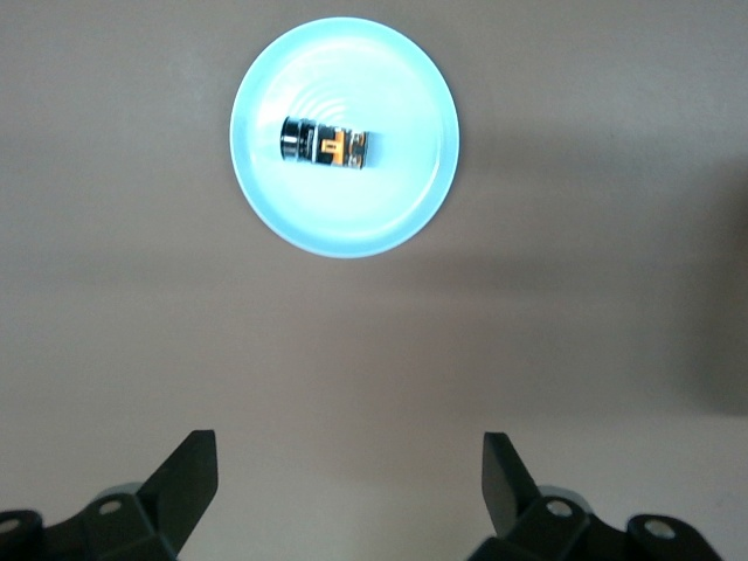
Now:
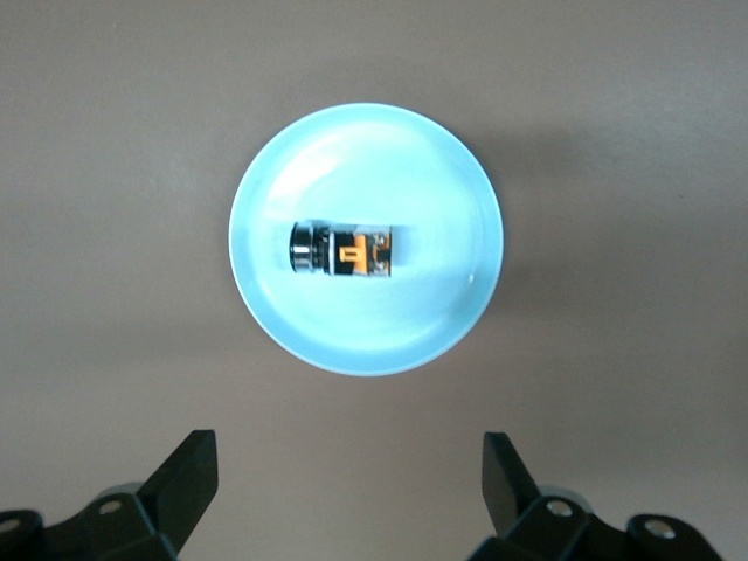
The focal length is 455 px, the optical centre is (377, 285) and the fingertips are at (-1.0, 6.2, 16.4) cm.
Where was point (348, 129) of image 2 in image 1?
[339, 41]
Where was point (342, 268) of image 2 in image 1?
[322, 158]
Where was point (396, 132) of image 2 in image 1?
[377, 47]
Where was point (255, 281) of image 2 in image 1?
[249, 165]
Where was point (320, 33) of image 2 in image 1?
out of view
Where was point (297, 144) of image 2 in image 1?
[295, 49]
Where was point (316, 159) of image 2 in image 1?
[311, 66]
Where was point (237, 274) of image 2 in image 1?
[235, 157]
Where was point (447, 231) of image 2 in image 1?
[414, 140]
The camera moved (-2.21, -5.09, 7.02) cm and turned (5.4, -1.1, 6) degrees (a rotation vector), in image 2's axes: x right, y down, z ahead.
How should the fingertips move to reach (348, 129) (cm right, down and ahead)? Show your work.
In image 1: (339, 41)
Lens distortion: small, but the shift is too small to rely on once the turn is undone
Depth ≈ 29.6 cm
Right of the camera = (x − centre x) × depth / focal length = (348 − 377) × 29.6 / 455 = -1.9 cm
Down from the camera = (y − centre y) × depth / focal length = (129 − 285) × 29.6 / 455 = -10.1 cm
From the fingertips = (right, down, depth) − fingertips = (-1.9, -10.1, 29.6) − (-1.0, 6.2, 16.4) = (-0.9, -16.3, 13.2) cm
Is that point where the fingertips would close? no
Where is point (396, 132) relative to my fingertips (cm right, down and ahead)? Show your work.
In image 1: (377, 47)
Lens distortion: small
Corrected for the turn = (377, 47) rotated by (-5.4, 1.1, -6) degrees = (364, 100)
Disparity in x = 364 − 396 = -32 px
Pixels from centre = 364 − 377 = -13 px
Depth = (focal length × move right − pixels from centre × move ahead) / disparity = (455 × (-2.21) − (-13) × 7.02) / (-32) = (-1005.55 − (-91.26)) / (-32) = -914.29 / (-32) = 28.6 cm
Right of the camera = (x − centre x) × depth / focal length = (396 − 377) × 28.6 / 455 = 1.2 cm
Down from the camera = (y − centre y) × depth / focal length = (132 − 285) × 28.6 / 455 = -9.6 cm
From the fingertips = (right, down, depth) − fingertips = (1.2, -9.6, 28.6) − (-1.0, 6.2, 16.4) = (2.2, -15.8, 12.2) cm
Is that point where the fingertips would close? no
